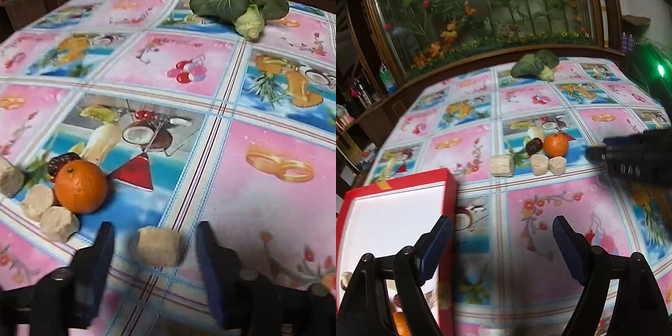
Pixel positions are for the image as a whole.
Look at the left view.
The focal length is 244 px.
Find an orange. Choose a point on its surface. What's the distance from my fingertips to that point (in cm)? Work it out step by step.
Where the fingertips would meet: pixel (155, 235), depth ≈ 12.9 cm
Orange: pixel (81, 186), depth ≈ 13.8 cm
Ahead = object depth − fingertip depth = 13.8 − 12.9 = 0.9 cm
Right of the fingertips ≈ -4.3 cm
Down from the fingertips ≈ -2.6 cm
Distance = √(ahead² + right² + down²) = √(0.9² + (-4.3)² + (-2.6)²) = 5.1 cm
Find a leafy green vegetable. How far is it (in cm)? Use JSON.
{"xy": [242, 6], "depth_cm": 25.1}
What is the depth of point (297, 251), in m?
0.123
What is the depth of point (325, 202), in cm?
13.7
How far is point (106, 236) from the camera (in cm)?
10.7
